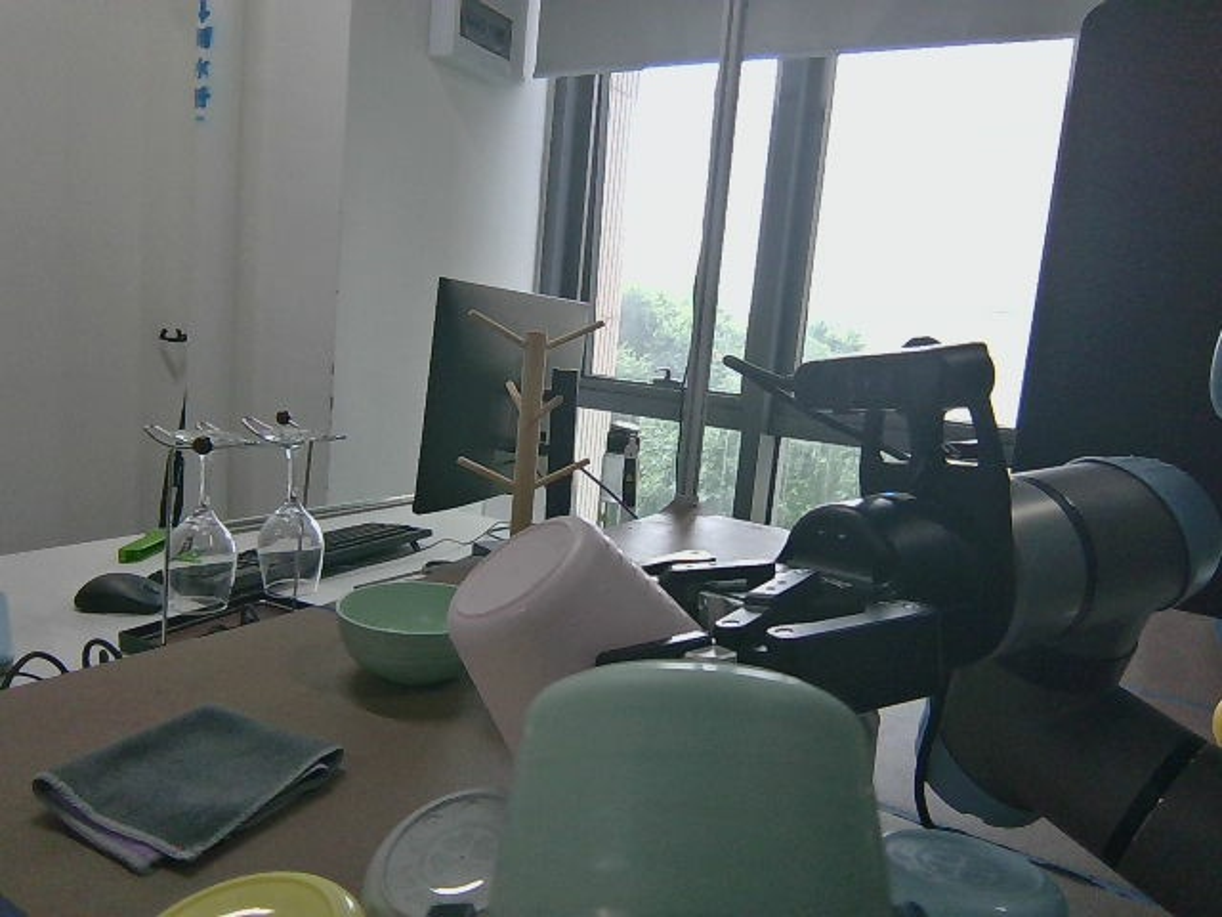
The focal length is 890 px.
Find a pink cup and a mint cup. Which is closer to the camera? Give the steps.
Pink cup: at (556, 612), depth ≈ 27.1 cm
Mint cup: at (688, 784), depth ≈ 11.3 cm
Depths: 11.3 < 27.1
Closer to the camera: mint cup
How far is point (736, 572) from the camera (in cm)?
38.1
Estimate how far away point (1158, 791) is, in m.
0.415
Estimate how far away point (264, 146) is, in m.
2.488
